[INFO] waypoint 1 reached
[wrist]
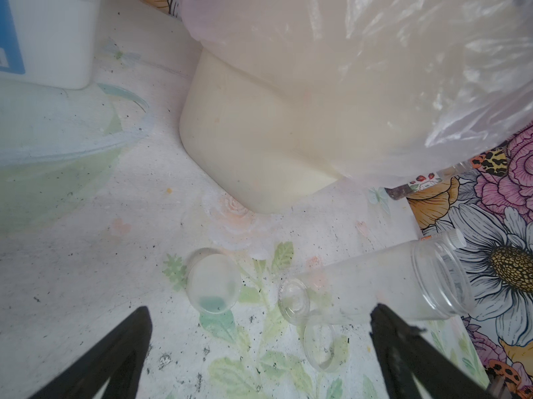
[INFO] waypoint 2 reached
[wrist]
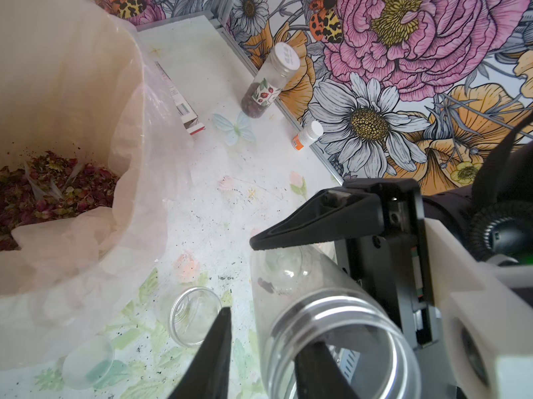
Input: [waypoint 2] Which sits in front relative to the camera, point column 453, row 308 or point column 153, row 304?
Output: Should be point column 453, row 308.
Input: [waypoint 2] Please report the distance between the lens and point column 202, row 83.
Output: I'd estimate 53.7 cm.
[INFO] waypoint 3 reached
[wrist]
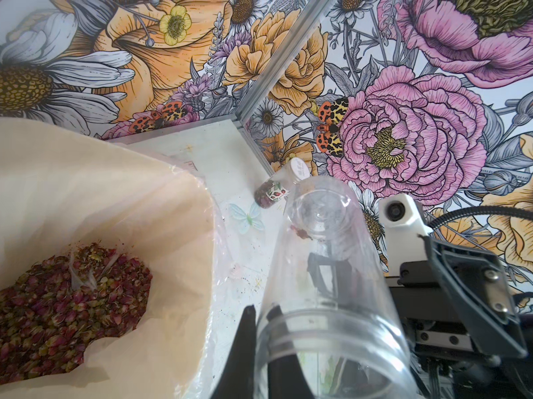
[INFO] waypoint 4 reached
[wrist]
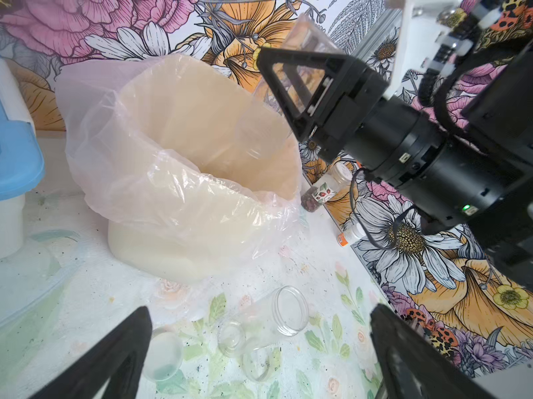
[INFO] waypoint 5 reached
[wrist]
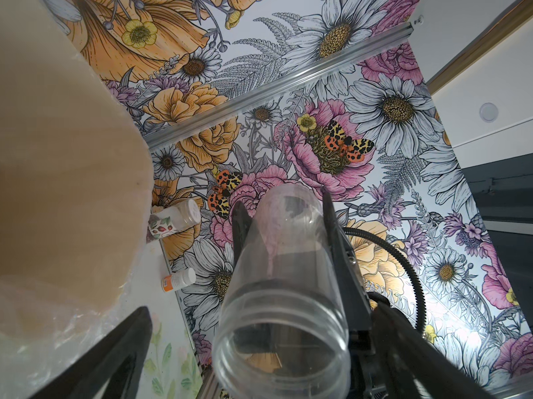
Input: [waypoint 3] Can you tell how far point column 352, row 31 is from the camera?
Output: Maybe 53.4 cm.
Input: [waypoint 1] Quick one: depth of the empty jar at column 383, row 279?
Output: Around 18.2 cm.
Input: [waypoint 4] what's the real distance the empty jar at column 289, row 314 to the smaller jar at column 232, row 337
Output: Roughly 17.5 cm in a straight line.
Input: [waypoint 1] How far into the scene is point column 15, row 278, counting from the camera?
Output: The depth is 16.0 cm.
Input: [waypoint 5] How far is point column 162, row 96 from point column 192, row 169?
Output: Straight line: 24.3 cm.
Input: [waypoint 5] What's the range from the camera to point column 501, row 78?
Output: 156.6 cm or so.
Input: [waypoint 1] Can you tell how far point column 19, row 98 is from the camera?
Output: Roughly 20.1 cm.
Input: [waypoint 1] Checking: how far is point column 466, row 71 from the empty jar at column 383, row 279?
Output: About 14.1 cm.
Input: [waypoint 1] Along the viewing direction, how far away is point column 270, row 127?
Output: It's about 19.0 cm away.
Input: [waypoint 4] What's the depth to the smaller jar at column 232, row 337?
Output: That's 39.6 cm.
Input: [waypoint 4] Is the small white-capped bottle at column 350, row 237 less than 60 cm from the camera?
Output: No
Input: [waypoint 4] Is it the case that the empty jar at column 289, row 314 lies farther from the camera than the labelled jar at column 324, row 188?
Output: No
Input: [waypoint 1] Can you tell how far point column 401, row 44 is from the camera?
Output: It's 10.7 cm away.
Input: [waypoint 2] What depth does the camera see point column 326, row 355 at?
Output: Maybe 6.8 cm.
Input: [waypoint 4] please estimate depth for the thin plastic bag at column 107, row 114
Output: It's roughly 18.3 cm from the lens.
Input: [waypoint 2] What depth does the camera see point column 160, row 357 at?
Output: Somewhere near 34.7 cm.
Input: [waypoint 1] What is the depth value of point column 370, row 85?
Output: 12.0 cm or so.
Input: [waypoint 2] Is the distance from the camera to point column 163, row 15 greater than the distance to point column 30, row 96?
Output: Yes
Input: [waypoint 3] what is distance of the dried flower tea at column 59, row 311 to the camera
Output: It's about 30.6 cm away.
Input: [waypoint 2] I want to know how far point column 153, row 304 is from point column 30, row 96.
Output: Around 29.8 cm.
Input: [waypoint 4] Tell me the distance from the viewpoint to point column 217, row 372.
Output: I'd estimate 35.7 cm.
